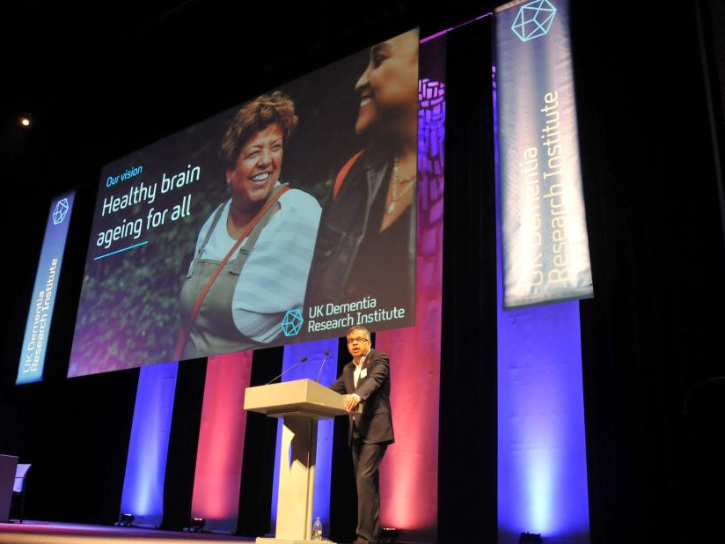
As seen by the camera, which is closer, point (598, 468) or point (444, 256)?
point (598, 468)

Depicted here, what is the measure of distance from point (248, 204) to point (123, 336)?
176cm

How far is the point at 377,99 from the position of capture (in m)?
5.59

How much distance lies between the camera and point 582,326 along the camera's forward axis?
462 centimetres

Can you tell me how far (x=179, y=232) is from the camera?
20.9 ft

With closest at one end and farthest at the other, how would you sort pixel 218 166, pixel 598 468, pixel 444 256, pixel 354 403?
1. pixel 354 403
2. pixel 598 468
3. pixel 444 256
4. pixel 218 166

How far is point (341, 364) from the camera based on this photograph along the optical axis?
18.8 ft

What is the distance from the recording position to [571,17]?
16.8ft

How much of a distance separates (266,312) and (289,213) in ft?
2.81

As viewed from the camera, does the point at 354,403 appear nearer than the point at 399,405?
Yes

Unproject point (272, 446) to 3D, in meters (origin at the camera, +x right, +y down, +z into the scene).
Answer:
(-0.79, 1.53, 6.08)

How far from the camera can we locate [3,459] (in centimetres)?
589

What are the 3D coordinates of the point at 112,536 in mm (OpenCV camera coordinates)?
(-1572, 1660, 4344)

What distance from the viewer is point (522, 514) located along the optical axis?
4798 mm

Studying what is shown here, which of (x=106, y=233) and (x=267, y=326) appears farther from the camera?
(x=106, y=233)

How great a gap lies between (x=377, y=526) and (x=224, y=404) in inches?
152

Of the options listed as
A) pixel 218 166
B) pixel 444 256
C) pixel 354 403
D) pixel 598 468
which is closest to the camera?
pixel 354 403

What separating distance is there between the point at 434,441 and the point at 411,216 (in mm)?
1758

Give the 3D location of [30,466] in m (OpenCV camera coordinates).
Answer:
(-3.50, 2.05, 7.29)

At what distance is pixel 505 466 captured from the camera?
4.96m

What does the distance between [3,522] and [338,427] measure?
9.78 feet

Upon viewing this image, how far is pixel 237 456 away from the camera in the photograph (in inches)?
262

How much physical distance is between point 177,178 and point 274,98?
4.11ft
